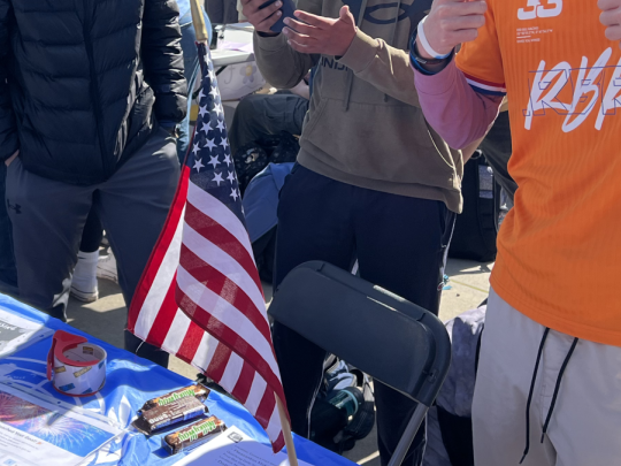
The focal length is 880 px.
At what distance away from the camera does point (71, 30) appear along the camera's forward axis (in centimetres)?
262

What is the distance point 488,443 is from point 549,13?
0.93 m

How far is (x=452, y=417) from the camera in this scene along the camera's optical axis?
315 cm

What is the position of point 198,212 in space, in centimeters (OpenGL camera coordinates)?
(-21, 4, -162)

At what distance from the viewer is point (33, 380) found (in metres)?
2.04

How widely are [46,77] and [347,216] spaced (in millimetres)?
1032

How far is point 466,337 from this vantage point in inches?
124

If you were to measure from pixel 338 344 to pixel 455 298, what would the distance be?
2.53m

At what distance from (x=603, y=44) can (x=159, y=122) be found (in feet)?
5.54

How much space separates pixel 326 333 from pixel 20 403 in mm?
762

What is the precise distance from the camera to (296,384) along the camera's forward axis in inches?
111

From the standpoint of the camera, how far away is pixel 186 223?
63.3 inches

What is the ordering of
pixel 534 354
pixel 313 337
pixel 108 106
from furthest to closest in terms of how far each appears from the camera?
pixel 108 106 → pixel 313 337 → pixel 534 354

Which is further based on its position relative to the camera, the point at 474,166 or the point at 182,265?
the point at 474,166

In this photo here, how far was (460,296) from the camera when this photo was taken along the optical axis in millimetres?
4702

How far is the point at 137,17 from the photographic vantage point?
2.80 metres

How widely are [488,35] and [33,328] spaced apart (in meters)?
1.34

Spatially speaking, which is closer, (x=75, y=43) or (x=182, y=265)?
(x=182, y=265)

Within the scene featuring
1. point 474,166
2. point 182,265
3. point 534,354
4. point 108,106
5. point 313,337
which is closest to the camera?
point 182,265

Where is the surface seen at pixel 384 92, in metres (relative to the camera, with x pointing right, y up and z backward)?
(0.21, 0.41, -2.59)

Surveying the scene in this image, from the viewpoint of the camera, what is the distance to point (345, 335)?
2.22 meters

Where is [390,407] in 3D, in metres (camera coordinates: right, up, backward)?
(0.23, -0.51, -2.75)

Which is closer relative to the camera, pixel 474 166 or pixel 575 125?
pixel 575 125
